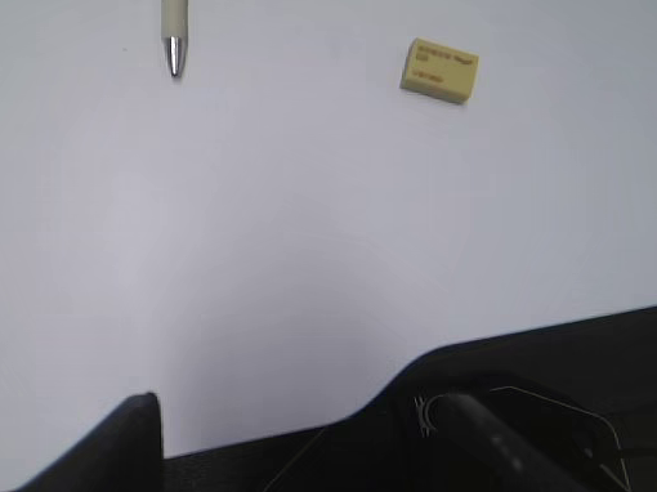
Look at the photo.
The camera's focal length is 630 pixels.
How far sideways must you move the gripper to be aligned with the eraser at <439, 71> (millimeters)? No need to be exact. Reply in plain English.
Laterally, the eraser at <439, 71> lies away from the gripper tips by 69 millimetres to the right.
In this wrist-cam shot, should you move up or down to point straight at the eraser at <439, 71>? Reply in plain English.
Pointing the TCP at the eraser at <439, 71> means moving it in the image up.
What is the projected distance from the fingertips to the eraser at <439, 71> along the approach direction (millimeters)? No need to be exact. Reply in plain English.
In the pointing direction, the distance still to close between the jaws and the eraser at <439, 71> is 211 millimetres.
